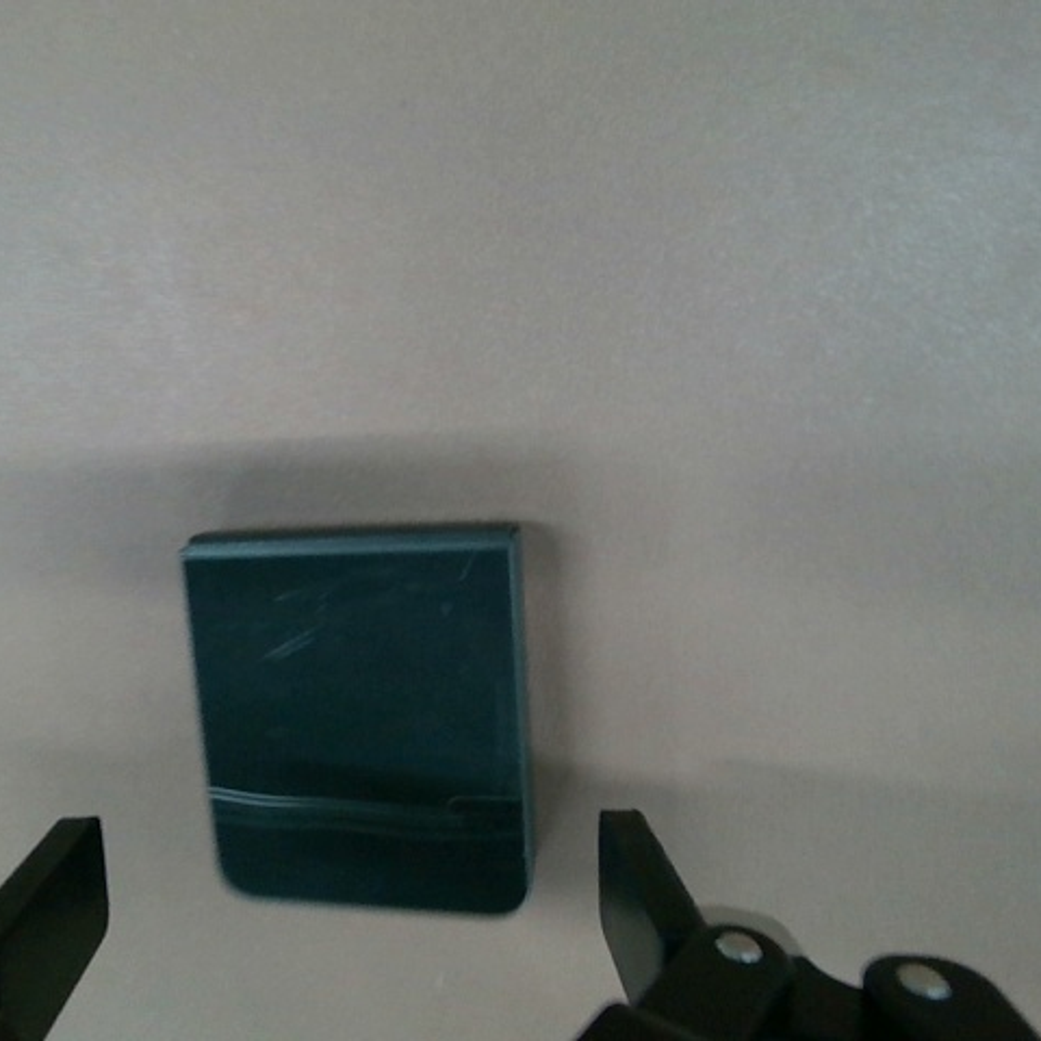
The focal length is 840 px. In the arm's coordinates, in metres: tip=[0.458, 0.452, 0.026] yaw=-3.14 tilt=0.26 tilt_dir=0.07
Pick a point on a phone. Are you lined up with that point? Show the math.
Phone: pixel (358, 714)
Spot straight below the gripper: (366, 809)
Gap right in the image ~ -0.001 m
Gap up in the image ~ 0.021 m
Image right, in the arm's axes = (cos(yaw), sin(yaw)) = (cos(-3.14), sin(-3.14)) = (-1.000, -0.002)
Image up, in the arm's axes = (-sin(yaw), cos(yaw)) = (0.002, -1.000)
Move = gap right * image right + gap up * image up = -0.001 * (-1.000, -0.002) + 0.021 * (0.002, -1.000) = (0.001, -0.021) m
Goal = tip + move = (0.458, 0.452) + (0.001, -0.021) = (0.459, 0.431) m
Distance to move = sqrt(0.001**2 + (-0.021)**2) = 0.021 m
Lined up (within 0.02 m)? 0.021 >= 0.02, so no
